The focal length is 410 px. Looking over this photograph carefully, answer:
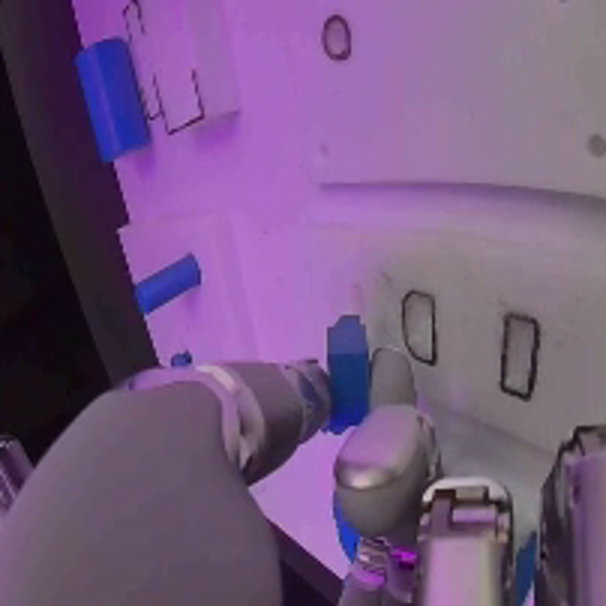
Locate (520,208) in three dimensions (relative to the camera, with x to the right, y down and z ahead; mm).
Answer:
(63, -25, 111)

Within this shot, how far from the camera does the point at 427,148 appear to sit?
121 mm

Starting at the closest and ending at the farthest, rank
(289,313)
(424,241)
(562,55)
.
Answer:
(562,55) < (424,241) < (289,313)

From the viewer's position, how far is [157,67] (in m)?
0.192

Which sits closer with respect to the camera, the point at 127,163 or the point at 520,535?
the point at 520,535

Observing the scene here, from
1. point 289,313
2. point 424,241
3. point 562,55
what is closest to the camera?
point 562,55

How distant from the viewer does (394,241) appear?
0.143 meters

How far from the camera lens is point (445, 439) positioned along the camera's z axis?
15.6cm

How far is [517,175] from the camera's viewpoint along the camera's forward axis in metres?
0.103

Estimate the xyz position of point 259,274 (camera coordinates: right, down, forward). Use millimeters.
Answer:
(-23, -12, 214)

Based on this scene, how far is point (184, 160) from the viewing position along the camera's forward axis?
0.229 m

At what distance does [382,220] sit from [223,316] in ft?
0.390

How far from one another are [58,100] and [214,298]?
0.898 ft

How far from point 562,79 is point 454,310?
0.220 feet

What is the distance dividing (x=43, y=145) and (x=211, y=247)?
36.1 centimetres

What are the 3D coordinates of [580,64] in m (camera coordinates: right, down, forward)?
(0.065, -0.051, 0.083)

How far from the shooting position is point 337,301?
6.86 inches

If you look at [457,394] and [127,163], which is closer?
[457,394]

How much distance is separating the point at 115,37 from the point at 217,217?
0.118 metres

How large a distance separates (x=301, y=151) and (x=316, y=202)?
1.8 cm

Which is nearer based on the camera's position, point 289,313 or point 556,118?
point 556,118

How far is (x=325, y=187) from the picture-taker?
0.538 feet

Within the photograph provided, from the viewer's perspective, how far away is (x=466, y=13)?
0.100 metres
